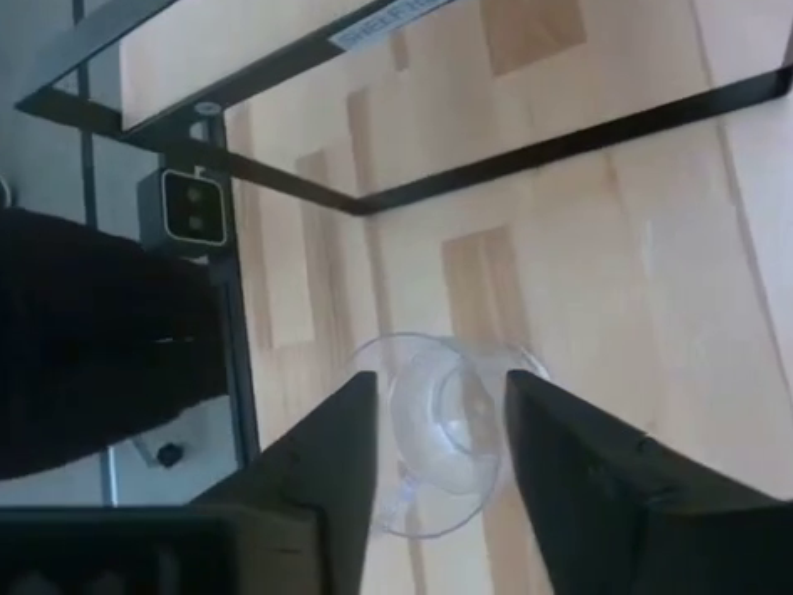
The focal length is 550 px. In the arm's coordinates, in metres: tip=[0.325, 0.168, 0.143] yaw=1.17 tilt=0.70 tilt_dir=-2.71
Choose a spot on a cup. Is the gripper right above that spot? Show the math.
Cup: at (428, 431)
Spot straight below the gripper: (594, 364)
Offset right in the picture ≈ -0.082 m
Offset up in the picture ≈ -0.036 m
Picture right, in the arm's axes = (cos(yaw), sin(yaw)) = (cos(1.17), sin(1.17)) = (0.390, 0.921)
Picture up, in the arm's axes = (-sin(yaw), cos(yaw)) = (-0.921, 0.390)
Move = offset right * picture right + offset up * picture up = -0.082 * (0.390, 0.921) + (-0.036) * (-0.921, 0.390) = (0.001, -0.090) m
Target = tip + move = (0.325, 0.168) + (0.001, -0.090) = (0.326, 0.078) m
Distance to move = sqrt(0.001^2 + (-0.090)^2) = 0.090 m
Lined up (within 0.02 m)? 0.090 >= 0.02, so no
